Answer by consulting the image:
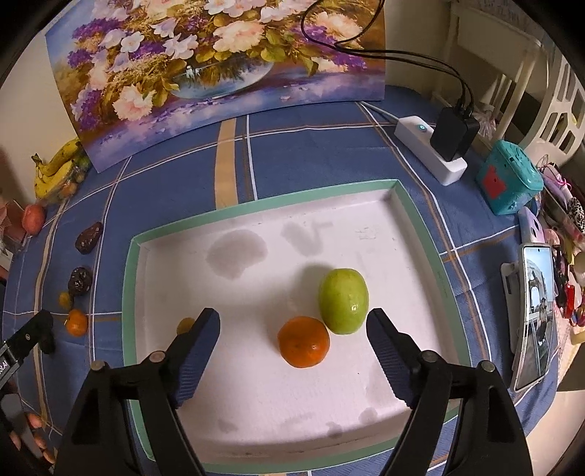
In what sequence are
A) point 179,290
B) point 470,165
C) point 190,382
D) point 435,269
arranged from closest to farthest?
point 190,382, point 435,269, point 179,290, point 470,165

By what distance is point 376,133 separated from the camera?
0.28m

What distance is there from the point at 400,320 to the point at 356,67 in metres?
0.38

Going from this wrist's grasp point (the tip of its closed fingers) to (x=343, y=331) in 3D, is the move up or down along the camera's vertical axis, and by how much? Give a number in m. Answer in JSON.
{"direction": "down", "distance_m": 0.022}

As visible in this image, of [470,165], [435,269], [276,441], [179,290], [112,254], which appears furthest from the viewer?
[470,165]

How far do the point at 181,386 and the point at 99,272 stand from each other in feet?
0.90

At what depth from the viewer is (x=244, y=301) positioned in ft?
0.64

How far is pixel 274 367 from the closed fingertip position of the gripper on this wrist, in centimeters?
7.2

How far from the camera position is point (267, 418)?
0.15 m

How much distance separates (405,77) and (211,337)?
0.59 metres

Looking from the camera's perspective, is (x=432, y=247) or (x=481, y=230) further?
(x=481, y=230)

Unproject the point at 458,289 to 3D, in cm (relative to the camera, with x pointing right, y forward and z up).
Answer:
(17.2, 18.1, -3.9)

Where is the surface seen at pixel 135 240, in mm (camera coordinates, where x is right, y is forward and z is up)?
(-169, 201, 12)

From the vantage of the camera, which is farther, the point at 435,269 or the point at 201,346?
the point at 435,269

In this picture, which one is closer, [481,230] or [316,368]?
[316,368]

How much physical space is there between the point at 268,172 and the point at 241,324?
17.0cm

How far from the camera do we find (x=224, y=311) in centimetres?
19.1

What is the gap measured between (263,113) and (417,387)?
1.287ft

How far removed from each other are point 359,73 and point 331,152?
0.628ft

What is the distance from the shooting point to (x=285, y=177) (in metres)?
0.25

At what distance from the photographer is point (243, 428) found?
14.5 centimetres

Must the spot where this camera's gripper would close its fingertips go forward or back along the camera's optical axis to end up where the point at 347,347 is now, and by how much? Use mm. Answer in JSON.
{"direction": "forward", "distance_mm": 41}

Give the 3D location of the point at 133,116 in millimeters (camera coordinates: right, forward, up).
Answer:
(-276, 265, 235)

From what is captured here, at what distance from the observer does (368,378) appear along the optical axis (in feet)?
0.52

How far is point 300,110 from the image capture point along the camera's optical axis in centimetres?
31.8

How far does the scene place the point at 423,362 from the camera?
0.07 m

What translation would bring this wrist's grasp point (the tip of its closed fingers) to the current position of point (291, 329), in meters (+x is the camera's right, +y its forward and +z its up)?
(-0.001, 0.023, -0.019)
